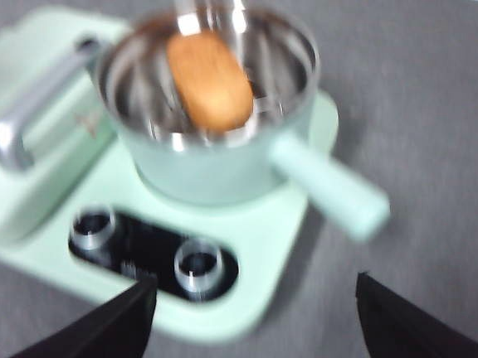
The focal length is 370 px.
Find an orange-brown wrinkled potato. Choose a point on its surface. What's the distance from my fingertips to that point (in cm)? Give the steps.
Where the fingertips would meet: at (258, 287), depth ~ 12.3 cm
Orange-brown wrinkled potato: at (212, 86), depth ~ 26.8 cm
Forward = object depth - fingertip depth = 26.8 - 12.3 = 14.5 cm
Right of the fingertips ~ -3.2 cm
Down from the fingertips ~ -10.9 cm
Total distance = sqrt(forward**2 + right**2 + down**2) = sqrt(14.5**2 + (-3.2)**2 + (-10.9)**2) = 18.4 cm
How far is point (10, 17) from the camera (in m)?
0.57
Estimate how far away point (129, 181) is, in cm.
31.5
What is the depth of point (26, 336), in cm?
30.3
